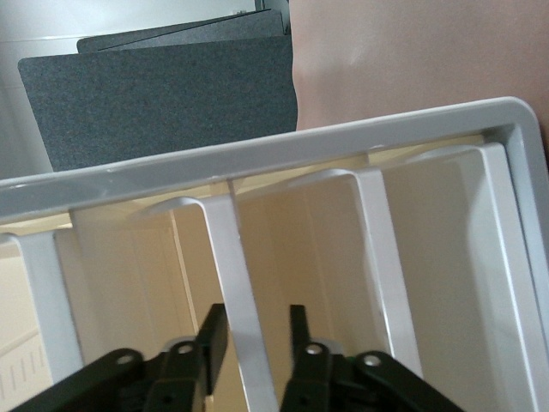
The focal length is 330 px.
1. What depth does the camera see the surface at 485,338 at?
18.8 cm.
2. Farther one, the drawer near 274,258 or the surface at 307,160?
The drawer near 274,258.
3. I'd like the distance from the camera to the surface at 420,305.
24.0 cm.
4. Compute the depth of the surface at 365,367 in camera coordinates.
10.6 cm.
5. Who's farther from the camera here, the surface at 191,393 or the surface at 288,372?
The surface at 288,372.
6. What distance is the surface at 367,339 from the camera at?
17.8 cm.
